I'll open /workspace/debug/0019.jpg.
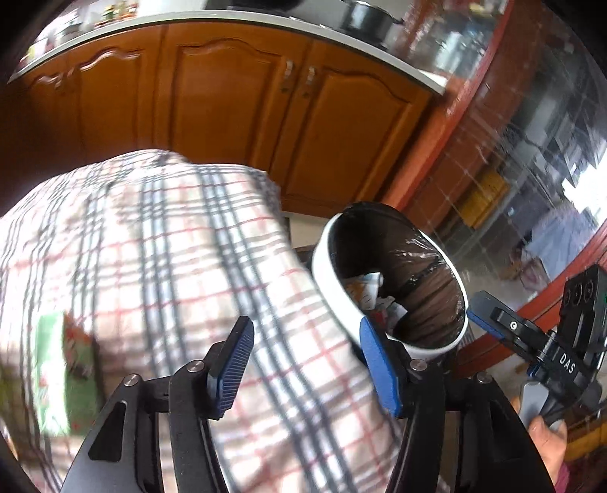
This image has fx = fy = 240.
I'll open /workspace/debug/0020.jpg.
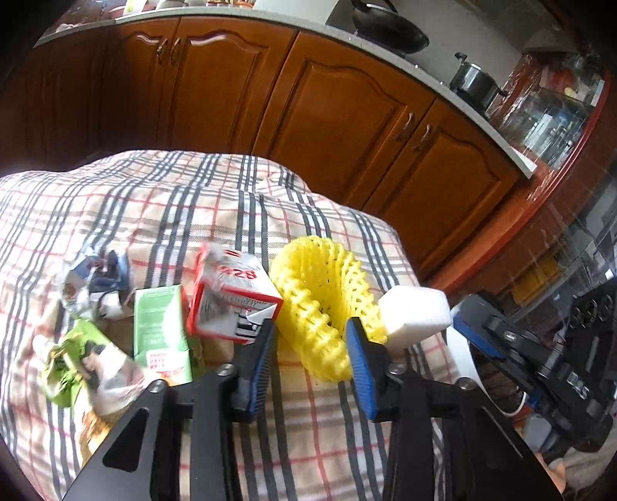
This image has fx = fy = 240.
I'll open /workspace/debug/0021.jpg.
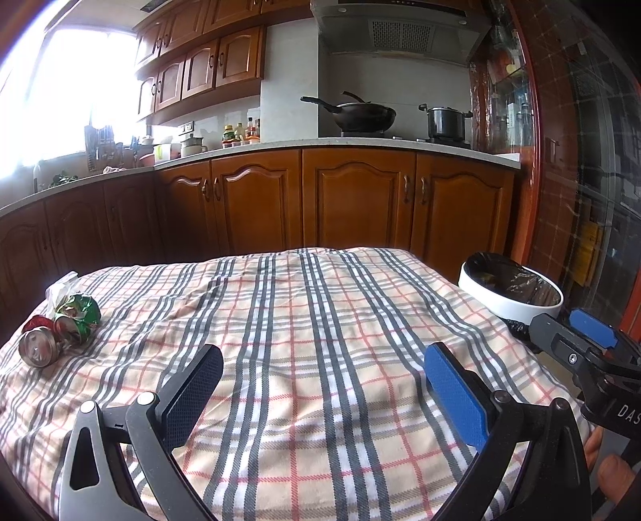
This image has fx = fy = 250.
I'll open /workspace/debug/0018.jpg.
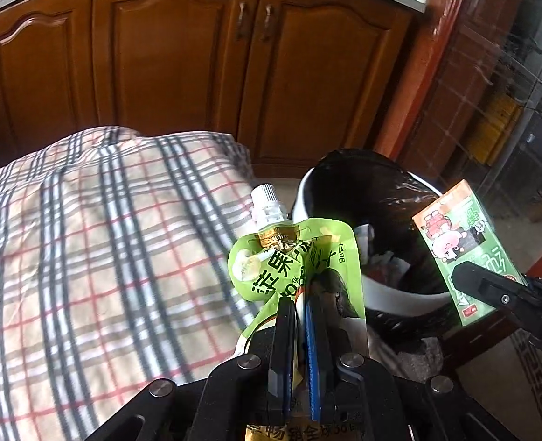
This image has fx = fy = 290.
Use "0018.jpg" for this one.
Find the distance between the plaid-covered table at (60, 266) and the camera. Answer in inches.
8.0 in from the camera.
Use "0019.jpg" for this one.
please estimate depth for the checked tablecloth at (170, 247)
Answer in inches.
About 7.8 in from the camera.
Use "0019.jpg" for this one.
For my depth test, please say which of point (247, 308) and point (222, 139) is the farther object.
Point (222, 139), it's more distant.
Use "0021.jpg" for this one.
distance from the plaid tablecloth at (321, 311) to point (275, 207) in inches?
Just about 32.5 in.
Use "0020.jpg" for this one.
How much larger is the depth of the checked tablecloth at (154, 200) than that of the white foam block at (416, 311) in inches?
2.6 in behind.
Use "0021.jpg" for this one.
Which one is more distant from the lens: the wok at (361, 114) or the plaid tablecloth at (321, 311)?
The wok is more distant.
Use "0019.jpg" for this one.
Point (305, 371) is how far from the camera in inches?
Looks like 6.1 in.
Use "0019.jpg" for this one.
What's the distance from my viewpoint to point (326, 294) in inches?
It's roughly 7.4 in from the lens.
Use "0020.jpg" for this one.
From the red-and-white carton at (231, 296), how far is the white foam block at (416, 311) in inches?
My estimate is 4.4 in.
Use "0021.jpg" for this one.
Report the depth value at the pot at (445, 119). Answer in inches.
It's roughly 35.9 in from the lens.
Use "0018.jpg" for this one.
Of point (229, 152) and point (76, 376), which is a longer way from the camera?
Point (229, 152).
